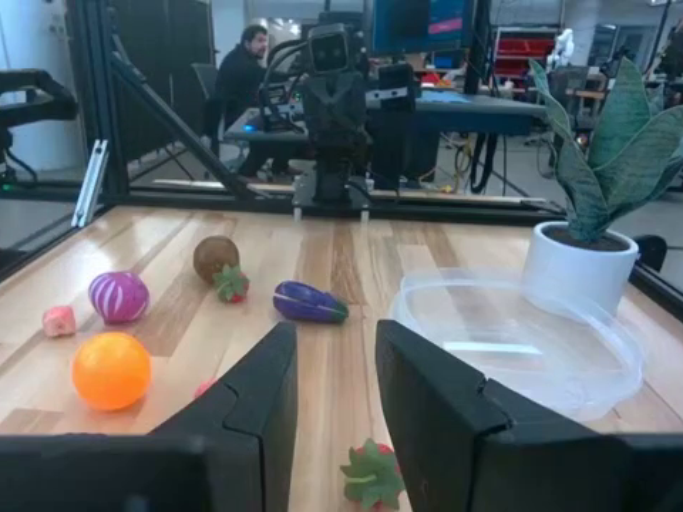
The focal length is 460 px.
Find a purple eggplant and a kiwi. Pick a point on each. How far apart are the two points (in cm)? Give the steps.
Purple eggplant: pixel (302, 303), depth ≈ 43.9 cm
Kiwi: pixel (216, 255), depth ≈ 50.1 cm
Gap in the image plane ≈ 10.2 cm
Depth gap = 50.1 − 43.9 = 6.2 cm
Distance = √(gap in the image plane² + depth gap²) = √(10.2² + 6.2²) = 11.9 cm
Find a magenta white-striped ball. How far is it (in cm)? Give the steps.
Position in the image: (118, 292)
Opposite edges: (90, 297), (148, 297)
Apparent span = 148 − 90 = 58 px
Physical span ≈ 5.1 cm
Distance from the camera = focal length × physical span / apparent span = 460 × 5.1 / 58 = 40.4 cm
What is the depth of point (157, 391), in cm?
34.9
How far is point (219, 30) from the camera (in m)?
4.246
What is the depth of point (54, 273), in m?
0.530
